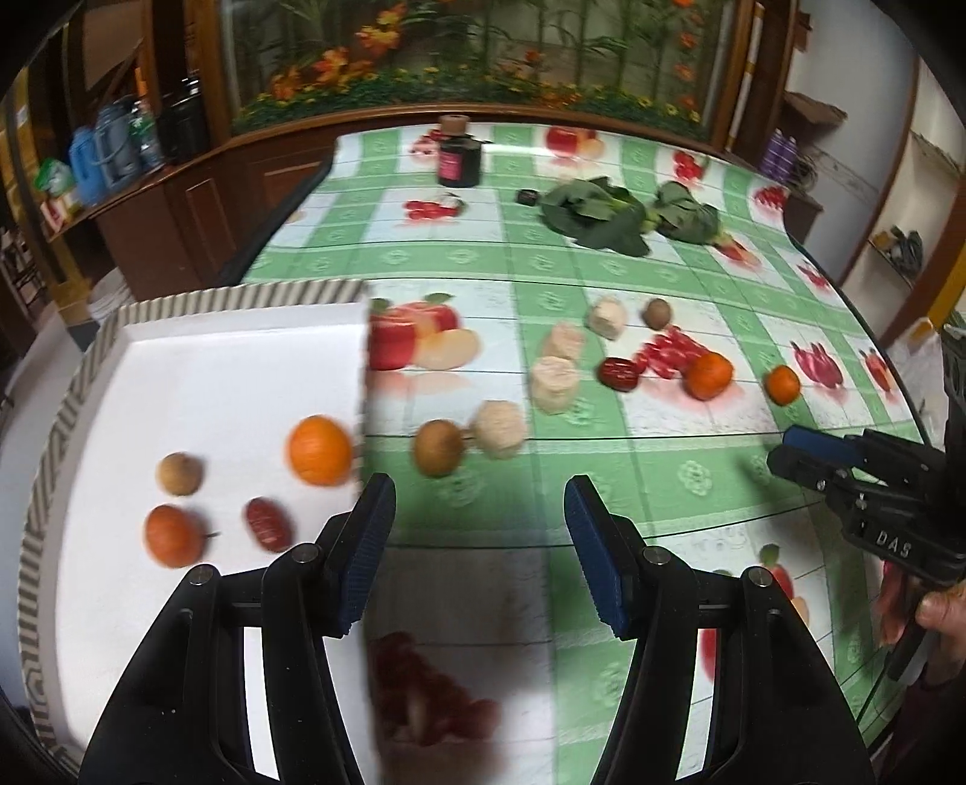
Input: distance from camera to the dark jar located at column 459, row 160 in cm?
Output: 37.8 centimeters.
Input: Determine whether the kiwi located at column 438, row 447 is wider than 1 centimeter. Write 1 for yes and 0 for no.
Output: 1
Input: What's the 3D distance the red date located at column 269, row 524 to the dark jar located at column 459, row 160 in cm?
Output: 41.6 centimeters.
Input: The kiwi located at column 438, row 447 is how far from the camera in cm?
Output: 17.1 centimeters.
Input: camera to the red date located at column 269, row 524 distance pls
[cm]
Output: 14.3 centimeters.
